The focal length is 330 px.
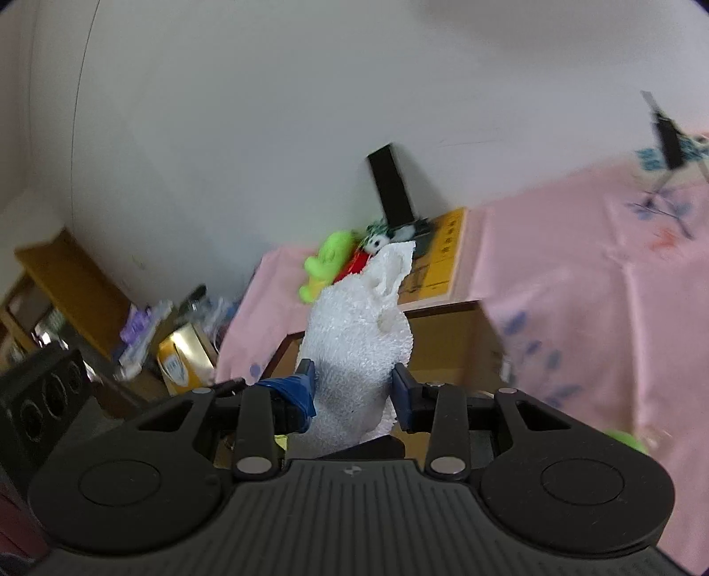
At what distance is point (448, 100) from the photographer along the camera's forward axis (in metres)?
0.483

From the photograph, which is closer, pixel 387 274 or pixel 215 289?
pixel 387 274

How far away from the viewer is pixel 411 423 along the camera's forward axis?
0.329 ft

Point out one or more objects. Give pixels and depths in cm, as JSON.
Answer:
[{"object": "white towel", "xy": [357, 341], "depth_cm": 15.0}, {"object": "open cardboard box", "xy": [448, 341], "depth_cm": 35.2}]

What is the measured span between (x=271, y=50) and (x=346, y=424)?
0.668 meters

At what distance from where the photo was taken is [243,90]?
0.598m

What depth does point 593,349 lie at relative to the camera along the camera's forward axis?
0.893 ft

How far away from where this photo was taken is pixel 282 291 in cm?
84.4

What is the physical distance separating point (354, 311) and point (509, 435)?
0.338 feet

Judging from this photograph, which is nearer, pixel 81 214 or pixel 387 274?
pixel 387 274

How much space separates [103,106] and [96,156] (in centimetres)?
29.2

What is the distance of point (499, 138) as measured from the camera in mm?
495

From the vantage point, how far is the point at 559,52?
1.093 feet

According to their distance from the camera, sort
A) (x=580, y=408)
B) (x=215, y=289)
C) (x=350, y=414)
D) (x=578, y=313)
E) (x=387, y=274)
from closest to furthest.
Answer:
(x=350, y=414) < (x=387, y=274) < (x=580, y=408) < (x=578, y=313) < (x=215, y=289)

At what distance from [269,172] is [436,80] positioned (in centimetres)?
45.3

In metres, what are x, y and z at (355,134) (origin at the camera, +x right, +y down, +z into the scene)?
(0.003, -0.310, 0.602)

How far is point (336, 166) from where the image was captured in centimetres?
67.4

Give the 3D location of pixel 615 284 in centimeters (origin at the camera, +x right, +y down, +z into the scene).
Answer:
(30.2, -0.7, 29.5)
